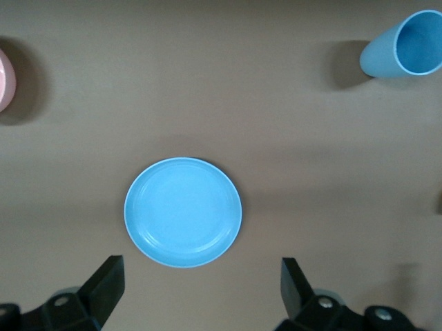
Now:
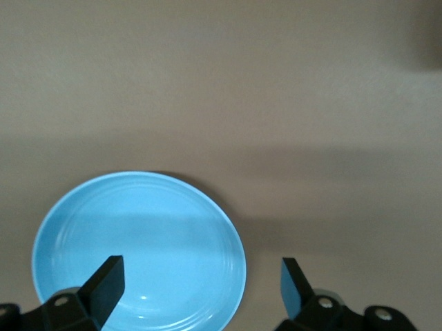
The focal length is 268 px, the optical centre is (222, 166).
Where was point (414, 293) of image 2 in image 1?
[345, 219]
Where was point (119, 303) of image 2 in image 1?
[173, 240]
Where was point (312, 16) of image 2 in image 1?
[267, 68]
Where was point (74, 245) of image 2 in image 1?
[146, 206]
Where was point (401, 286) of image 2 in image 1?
[337, 215]
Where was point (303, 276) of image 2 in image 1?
on the gripper
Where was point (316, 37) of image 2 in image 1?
[270, 79]
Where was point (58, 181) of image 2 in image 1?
[134, 170]
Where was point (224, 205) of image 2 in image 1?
[228, 176]
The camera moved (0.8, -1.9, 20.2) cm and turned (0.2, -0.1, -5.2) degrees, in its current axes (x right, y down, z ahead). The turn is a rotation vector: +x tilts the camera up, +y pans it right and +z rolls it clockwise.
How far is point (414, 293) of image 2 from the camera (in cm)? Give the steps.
Same point in image 1: (345, 219)
Lens distortion: small
Corrected for the turn = (345, 219) rotated by (-0.2, 0.1, 5.2) degrees = (340, 231)
Parallax in x = 340 - 414 = -74 px
Pixels from centre = 340 - 222 = 118 px
Depth = (focal length · move right - pixels from centre · move ahead) / parallax = (268 · 0.8 - 118 · 20.2) / (-74) = (214.4 - 2383.6) / (-74) = -2169.2 / (-74) = 29.3 cm
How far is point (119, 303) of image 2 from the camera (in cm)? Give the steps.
Same point in image 1: (173, 240)
Lens distortion: small
Corrected for the turn = (173, 240) rotated by (-0.2, 0.1, 5.2) degrees = (167, 236)
Parallax in y = 236 - 303 = -67 px
Pixels from centre = 236 - 166 = 70 px
Depth = (focal length · move down - pixels from centre · move ahead) / parallax = (268 · (-1.9) - 70 · 20.2) / (-67) = (-509.2 - 1414) / (-67) = -1923.2 / (-67) = 28.7 cm
